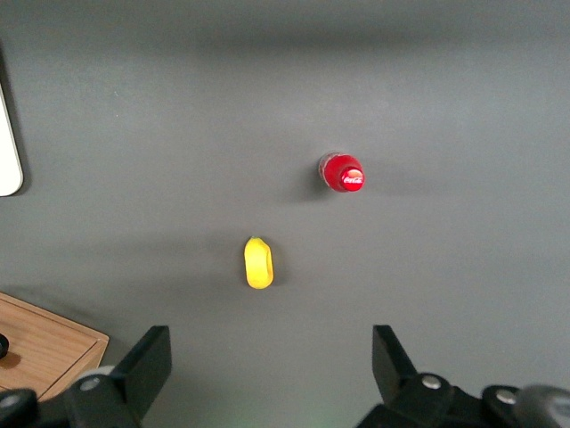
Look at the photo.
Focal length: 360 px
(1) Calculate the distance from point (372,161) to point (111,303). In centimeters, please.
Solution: 50.6 centimeters
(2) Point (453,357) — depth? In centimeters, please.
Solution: 66.7 centimeters
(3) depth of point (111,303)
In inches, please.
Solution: 24.2 inches
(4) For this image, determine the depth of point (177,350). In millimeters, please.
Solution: 660 millimeters
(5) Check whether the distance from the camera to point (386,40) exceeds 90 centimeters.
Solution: Nope
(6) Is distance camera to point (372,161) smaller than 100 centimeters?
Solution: Yep
